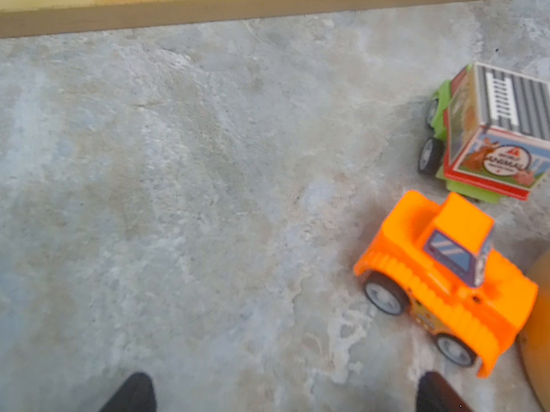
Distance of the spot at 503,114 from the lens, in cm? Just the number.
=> 11.7
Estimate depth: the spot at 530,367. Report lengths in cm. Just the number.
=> 11.6
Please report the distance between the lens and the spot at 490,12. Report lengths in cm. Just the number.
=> 21.0
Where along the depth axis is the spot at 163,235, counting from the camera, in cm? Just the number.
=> 12.8
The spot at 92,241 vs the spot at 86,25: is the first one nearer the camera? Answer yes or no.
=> yes
